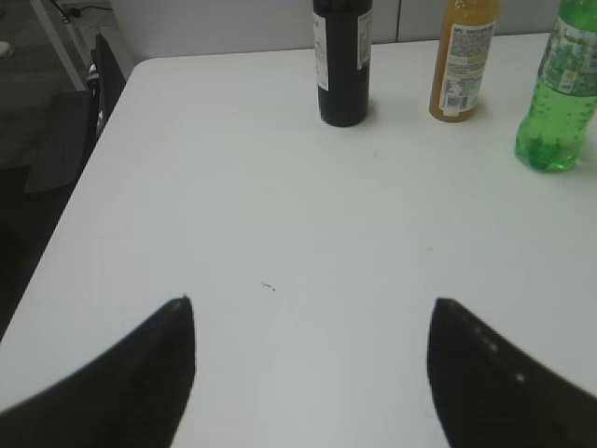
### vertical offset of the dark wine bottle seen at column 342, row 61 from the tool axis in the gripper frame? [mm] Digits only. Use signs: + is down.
-52

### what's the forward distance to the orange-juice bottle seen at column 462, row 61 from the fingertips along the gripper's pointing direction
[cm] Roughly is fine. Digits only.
38

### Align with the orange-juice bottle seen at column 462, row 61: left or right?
right

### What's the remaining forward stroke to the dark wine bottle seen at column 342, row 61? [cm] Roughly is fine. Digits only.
40

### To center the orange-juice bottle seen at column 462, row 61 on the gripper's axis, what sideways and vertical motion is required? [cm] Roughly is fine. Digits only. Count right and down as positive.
[16, -5]

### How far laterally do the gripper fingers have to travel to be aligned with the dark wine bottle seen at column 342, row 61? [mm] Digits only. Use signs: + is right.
38

